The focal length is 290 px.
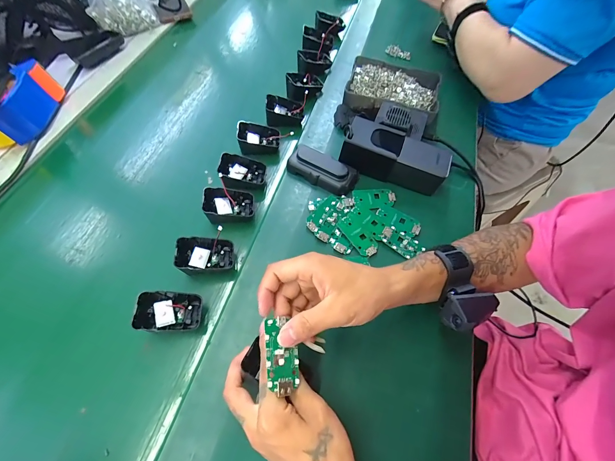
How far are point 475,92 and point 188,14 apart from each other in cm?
66.4

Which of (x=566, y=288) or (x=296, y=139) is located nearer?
(x=566, y=288)

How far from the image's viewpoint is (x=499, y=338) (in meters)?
0.42

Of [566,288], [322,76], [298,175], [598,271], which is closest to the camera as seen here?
[598,271]

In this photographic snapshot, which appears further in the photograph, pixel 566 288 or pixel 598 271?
pixel 566 288

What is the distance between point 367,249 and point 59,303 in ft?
1.56

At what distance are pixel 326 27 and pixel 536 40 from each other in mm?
407

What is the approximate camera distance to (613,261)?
0.840ft

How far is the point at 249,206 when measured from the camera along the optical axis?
41.9 cm

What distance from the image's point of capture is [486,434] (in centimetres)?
35.3

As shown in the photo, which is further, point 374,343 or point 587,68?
point 587,68

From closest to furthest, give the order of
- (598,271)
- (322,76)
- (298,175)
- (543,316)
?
(598,271), (298,175), (543,316), (322,76)

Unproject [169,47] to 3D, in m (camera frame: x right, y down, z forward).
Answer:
(-0.333, -0.440, 0.691)

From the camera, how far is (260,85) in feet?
1.99

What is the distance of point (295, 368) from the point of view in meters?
0.26

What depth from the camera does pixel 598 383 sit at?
30.1cm

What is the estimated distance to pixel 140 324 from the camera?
0.31 m

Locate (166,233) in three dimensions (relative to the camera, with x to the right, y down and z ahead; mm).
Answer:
(-246, 5, 499)

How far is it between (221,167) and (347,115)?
0.770ft

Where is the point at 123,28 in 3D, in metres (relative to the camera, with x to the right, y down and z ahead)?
(-0.409, -0.449, 0.639)

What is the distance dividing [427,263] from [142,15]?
79.8 cm

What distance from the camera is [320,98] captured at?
1.801 feet

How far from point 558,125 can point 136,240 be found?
0.85 m
